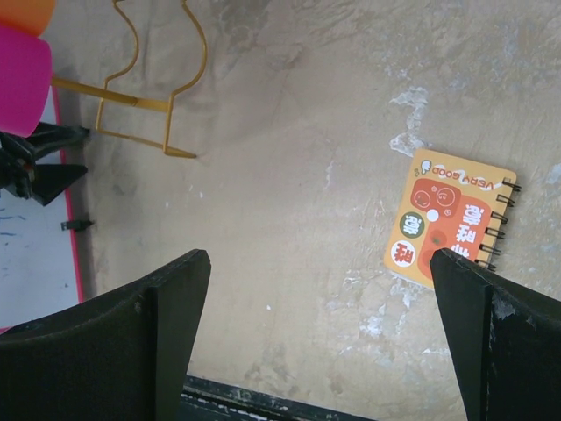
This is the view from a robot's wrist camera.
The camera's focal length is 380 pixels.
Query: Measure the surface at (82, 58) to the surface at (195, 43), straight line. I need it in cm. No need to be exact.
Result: I get 29 cm.
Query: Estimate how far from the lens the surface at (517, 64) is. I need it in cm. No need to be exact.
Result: It's 26 cm away.
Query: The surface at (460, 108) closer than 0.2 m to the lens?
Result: no
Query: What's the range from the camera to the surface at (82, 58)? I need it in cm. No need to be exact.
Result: 67 cm or so.
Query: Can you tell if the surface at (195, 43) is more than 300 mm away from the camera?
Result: yes
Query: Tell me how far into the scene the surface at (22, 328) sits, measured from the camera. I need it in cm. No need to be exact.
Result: About 8 cm from the camera.
